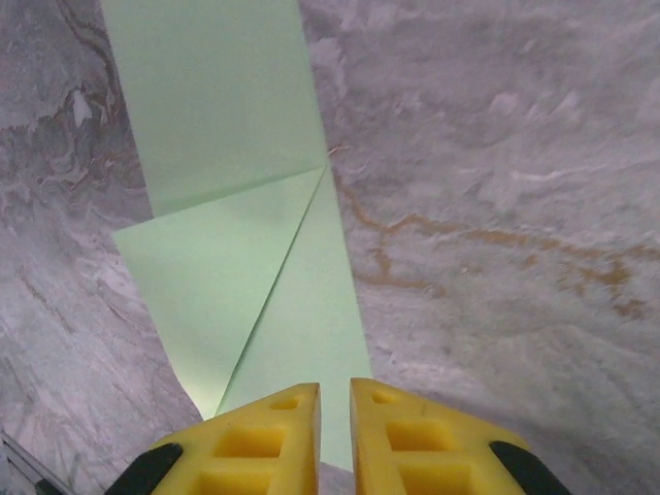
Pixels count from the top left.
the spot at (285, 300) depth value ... 0.137 metres
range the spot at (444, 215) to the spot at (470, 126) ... 0.021 metres
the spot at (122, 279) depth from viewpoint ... 0.218 metres
